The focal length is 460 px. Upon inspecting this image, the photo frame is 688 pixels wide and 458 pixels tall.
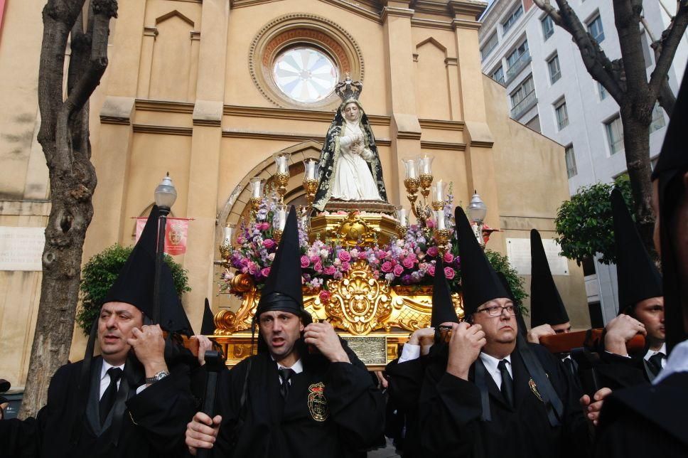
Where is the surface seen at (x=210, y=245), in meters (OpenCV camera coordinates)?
(-3.40, 0.43, 11.77)

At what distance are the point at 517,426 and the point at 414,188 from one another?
4.11m

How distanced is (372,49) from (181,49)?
19.4 feet

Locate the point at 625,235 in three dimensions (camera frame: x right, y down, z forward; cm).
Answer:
(178, 4, 292)

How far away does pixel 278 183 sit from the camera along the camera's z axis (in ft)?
19.9

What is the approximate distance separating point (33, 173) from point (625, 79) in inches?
533

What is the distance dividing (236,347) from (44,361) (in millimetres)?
3254

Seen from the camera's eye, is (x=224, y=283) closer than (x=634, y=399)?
No

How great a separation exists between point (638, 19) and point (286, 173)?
212 inches

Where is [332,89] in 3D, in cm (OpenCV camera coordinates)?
(-35, -448, 1481)

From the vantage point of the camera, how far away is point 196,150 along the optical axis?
40.8ft

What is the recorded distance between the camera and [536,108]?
27031mm

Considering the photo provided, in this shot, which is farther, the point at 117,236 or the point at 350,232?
the point at 117,236

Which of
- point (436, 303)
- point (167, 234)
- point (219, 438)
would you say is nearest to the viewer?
point (219, 438)

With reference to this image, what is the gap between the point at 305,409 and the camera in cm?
261

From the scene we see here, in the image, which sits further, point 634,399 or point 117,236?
point 117,236

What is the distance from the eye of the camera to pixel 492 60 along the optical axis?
3303 centimetres

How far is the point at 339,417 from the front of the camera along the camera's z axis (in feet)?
8.15

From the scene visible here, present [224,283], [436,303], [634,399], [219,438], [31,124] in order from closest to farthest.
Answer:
[634,399]
[219,438]
[436,303]
[224,283]
[31,124]

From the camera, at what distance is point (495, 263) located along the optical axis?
9672 millimetres

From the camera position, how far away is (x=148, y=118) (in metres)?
12.9

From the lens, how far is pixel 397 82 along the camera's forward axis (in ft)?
46.8

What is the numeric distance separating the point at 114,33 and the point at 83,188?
28.2 feet
